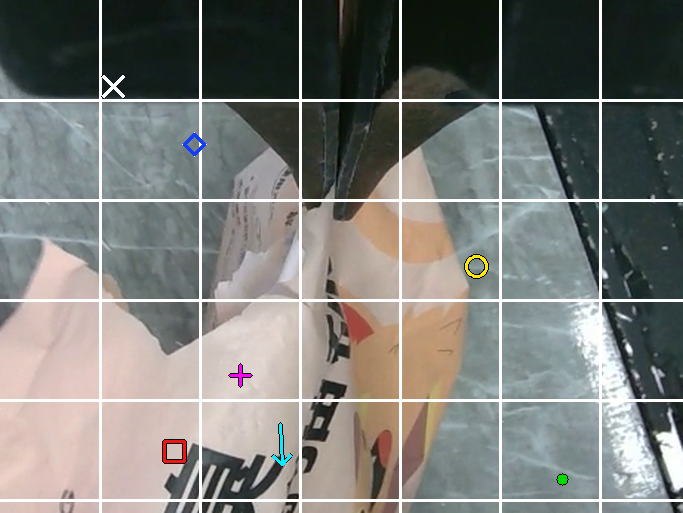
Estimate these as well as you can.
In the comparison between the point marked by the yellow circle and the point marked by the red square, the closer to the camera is the point marked by the red square.
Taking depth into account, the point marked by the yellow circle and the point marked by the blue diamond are 16.9 cm apart.
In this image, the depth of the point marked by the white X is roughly 3.3 cm.
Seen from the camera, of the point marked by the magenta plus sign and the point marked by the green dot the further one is the point marked by the green dot.
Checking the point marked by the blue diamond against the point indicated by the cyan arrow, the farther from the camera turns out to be the point marked by the blue diamond.
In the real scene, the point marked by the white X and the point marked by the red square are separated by 11.2 cm, point to point.
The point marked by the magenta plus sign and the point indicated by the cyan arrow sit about 2.3 cm from each other.
